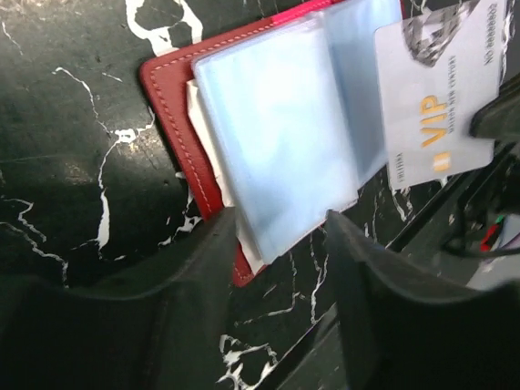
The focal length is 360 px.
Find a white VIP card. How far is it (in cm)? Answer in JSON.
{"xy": [440, 56], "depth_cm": 15.1}
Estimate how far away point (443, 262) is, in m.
0.335
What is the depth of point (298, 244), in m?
0.190
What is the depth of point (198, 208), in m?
0.142
